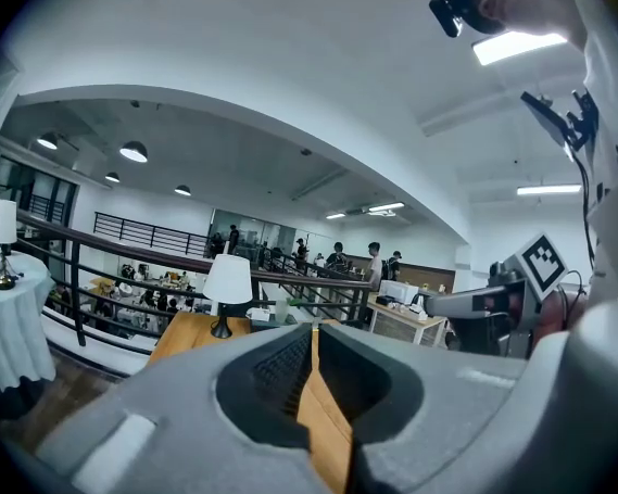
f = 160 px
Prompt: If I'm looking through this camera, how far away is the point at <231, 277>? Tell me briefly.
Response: 0.65 m.

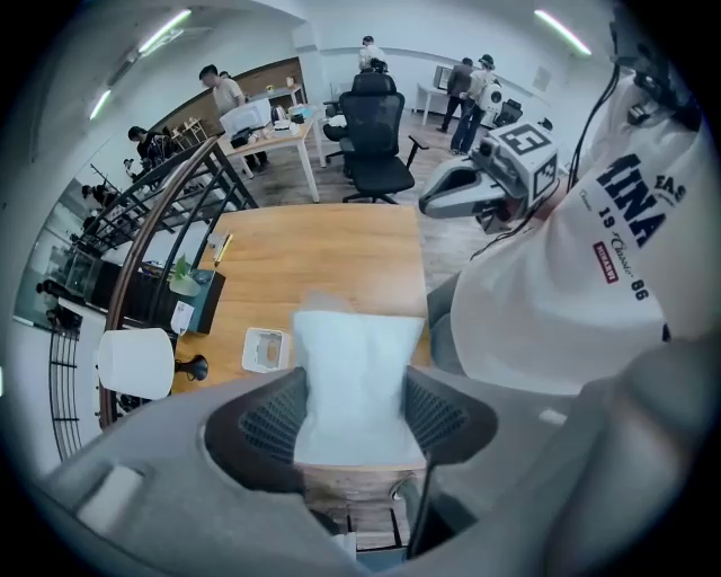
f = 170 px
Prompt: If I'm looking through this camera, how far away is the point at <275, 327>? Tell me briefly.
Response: 0.54 m.

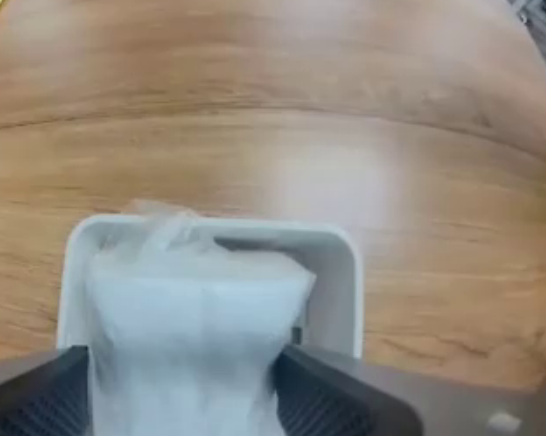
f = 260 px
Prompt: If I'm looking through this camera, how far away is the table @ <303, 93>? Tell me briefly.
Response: 0.21 m.

